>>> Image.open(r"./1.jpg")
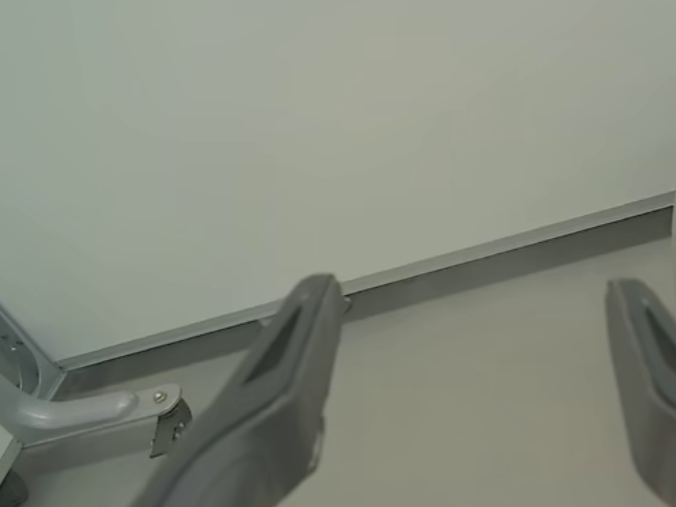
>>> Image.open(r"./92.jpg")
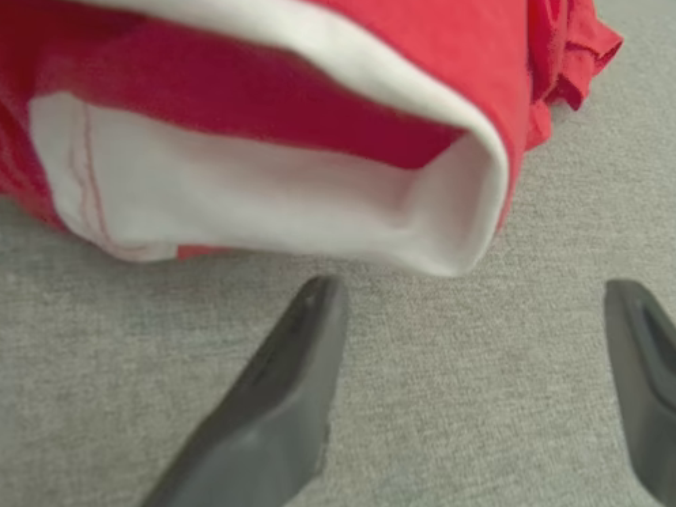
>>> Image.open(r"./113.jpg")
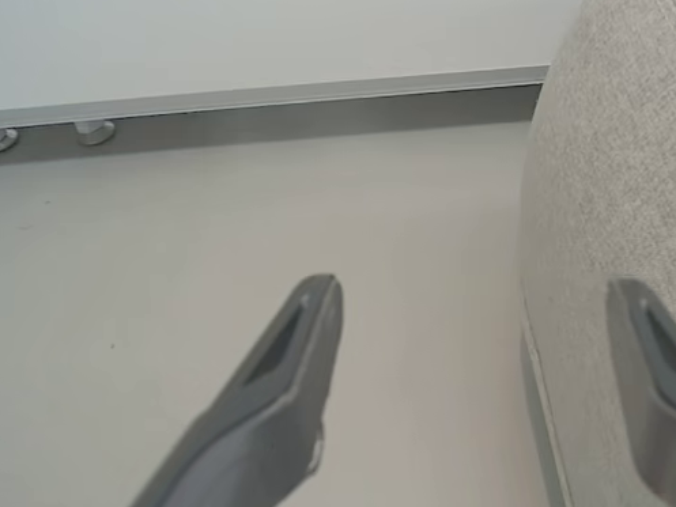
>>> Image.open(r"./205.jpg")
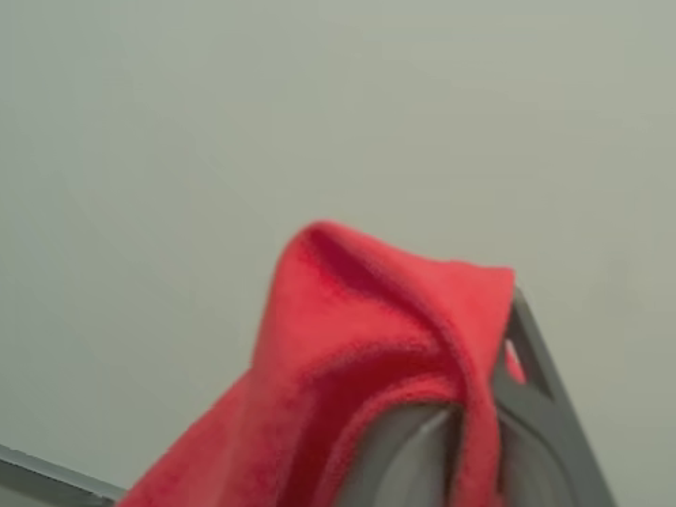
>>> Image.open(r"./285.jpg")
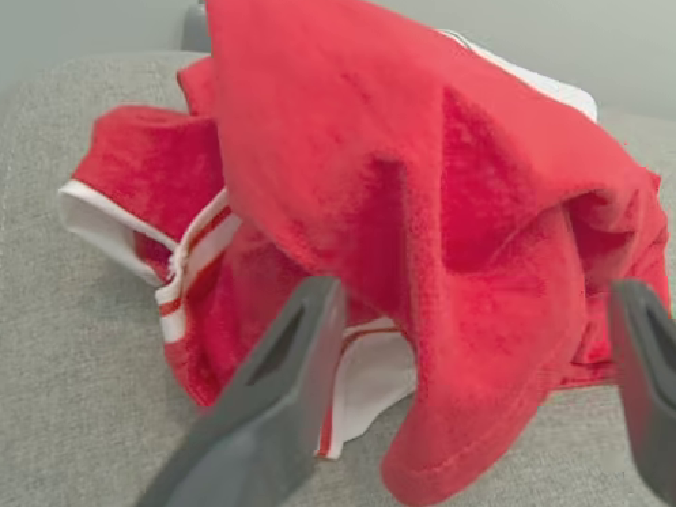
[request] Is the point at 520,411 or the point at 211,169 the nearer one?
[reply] point at 520,411
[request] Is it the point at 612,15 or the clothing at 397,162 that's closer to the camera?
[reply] clothing at 397,162
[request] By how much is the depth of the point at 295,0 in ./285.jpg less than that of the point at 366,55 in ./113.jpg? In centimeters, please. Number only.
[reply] 42.9
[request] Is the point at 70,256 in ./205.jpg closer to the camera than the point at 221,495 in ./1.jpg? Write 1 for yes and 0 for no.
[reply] 0
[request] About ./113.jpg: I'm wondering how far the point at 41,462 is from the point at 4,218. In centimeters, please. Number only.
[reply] 28.1
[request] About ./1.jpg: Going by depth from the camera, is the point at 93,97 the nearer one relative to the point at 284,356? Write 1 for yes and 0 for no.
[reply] 0
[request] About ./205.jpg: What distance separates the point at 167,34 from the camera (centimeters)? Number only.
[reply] 64.8
